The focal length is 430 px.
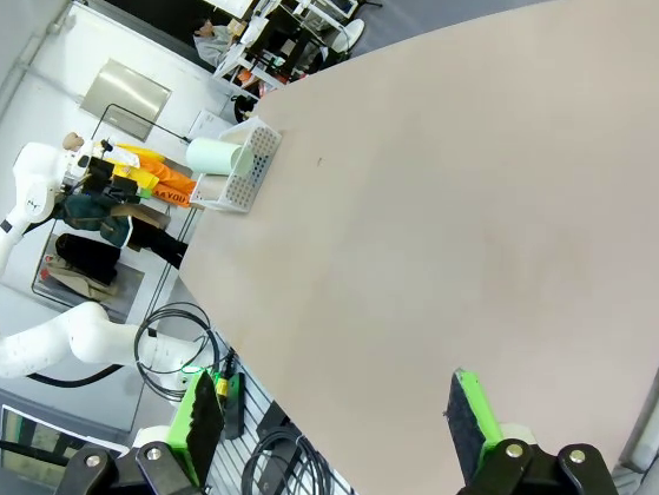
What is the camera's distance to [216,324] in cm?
81.3

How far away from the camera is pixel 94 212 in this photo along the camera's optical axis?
309.6 cm

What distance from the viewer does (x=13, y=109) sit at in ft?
10.75

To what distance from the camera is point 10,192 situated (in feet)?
11.20

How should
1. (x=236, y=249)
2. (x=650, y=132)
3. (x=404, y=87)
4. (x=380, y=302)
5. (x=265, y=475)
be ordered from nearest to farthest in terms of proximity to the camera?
(x=650, y=132) < (x=380, y=302) < (x=404, y=87) < (x=265, y=475) < (x=236, y=249)

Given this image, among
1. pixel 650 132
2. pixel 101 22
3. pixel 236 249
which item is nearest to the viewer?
pixel 650 132

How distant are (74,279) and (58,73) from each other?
6.847 feet

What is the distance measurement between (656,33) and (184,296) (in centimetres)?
395.5

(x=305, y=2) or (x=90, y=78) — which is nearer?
(x=305, y=2)

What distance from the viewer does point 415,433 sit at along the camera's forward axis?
0.36 metres

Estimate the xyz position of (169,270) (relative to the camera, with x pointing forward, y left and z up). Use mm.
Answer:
(4336, 1704, -239)

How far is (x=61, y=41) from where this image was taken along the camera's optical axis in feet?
11.08

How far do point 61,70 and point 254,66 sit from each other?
2172 mm

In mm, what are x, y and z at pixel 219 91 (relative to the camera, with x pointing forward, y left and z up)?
(4260, 1165, 1666)

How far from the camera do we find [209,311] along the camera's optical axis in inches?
34.23

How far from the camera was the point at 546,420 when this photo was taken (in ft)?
0.88

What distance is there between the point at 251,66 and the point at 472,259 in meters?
3.10

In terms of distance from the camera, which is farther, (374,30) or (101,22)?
(101,22)

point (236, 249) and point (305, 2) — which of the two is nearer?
point (236, 249)

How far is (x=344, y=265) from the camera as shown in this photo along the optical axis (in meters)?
0.54

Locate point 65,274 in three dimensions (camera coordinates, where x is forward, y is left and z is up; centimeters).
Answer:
(363.4, 258.0, -24.5)

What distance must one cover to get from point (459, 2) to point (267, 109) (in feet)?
5.88

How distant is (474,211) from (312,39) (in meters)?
3.15
